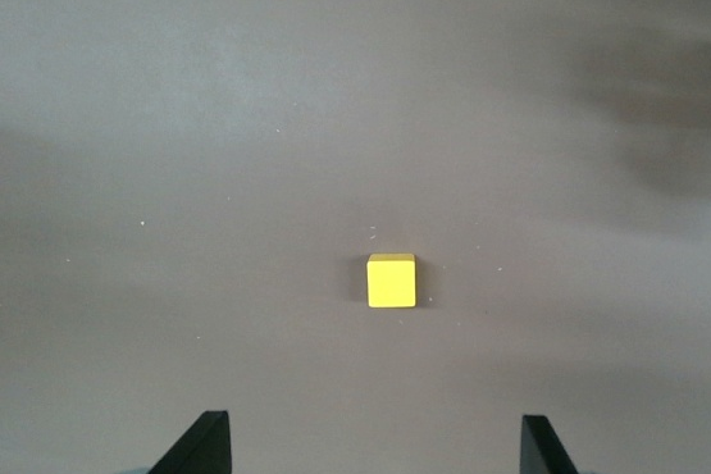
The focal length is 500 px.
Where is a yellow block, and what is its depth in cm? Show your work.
Position in the image: (391, 270)
Opposite edges: (391, 254), (391, 306)
Apparent size = 306 - 254 = 52 px
Physical size ~ 5.6 cm
Distance from the camera = focal length * physical size / apparent size = 500 * 5.6 / 52 = 53.8 cm
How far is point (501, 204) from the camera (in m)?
0.56
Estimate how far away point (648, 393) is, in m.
0.58
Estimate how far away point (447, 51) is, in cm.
53.2
